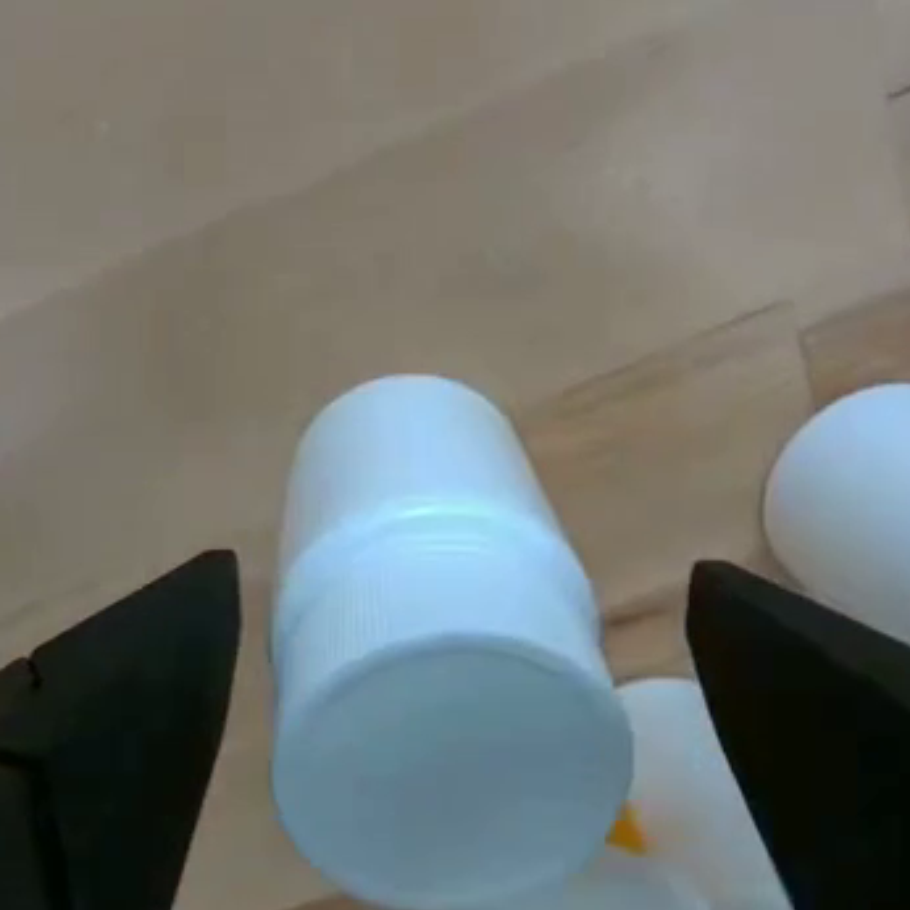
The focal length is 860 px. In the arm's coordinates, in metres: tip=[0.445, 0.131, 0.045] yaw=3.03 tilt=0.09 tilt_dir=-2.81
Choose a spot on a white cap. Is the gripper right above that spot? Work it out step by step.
White cap: at (456, 750)
Where the gripper would land: (479, 603)
Error right in the image ≈ -0.007 m
Error up in the image ≈ -0.002 m
Image right, in the arm's axes = (cos(yaw), sin(yaw)) = (cos(3.03), sin(3.03)) = (-0.994, 0.111)
Image up, in the arm's axes = (-sin(yaw), cos(yaw)) = (-0.111, -0.994)
Move = error right × image right + error up × image up = -0.007 × (-0.994, 0.111) + (-0.002) × (-0.111, -0.994) = (0.007, 0.001) m
Goal = tip + move = (0.445, 0.131) + (0.007, 0.001) = (0.452, 0.132) m
Distance to move = √(0.007² + 0.001²) = 0.007 m
Lined up (within 0.02 m)? 0.007 < 0.02, so yes
